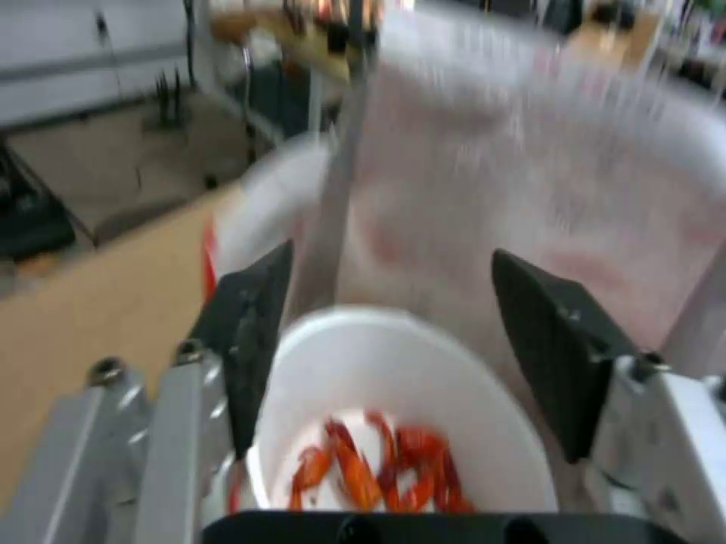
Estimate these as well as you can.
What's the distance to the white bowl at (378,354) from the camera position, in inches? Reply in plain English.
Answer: The white bowl at (378,354) appears at a camera distance of 13 in.
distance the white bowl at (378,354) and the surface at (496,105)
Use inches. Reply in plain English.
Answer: Taking depth into account, the white bowl at (378,354) and the surface at (496,105) are 7 in apart.
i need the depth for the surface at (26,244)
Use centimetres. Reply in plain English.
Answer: The camera is separated from the surface at (26,244) by 152 cm.
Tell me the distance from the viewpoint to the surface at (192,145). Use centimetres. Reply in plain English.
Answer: Measured from the camera, the surface at (192,145) is 247 cm away.
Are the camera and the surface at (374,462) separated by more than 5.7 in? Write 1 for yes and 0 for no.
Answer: 1
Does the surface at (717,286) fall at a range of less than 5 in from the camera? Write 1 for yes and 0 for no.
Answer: 0
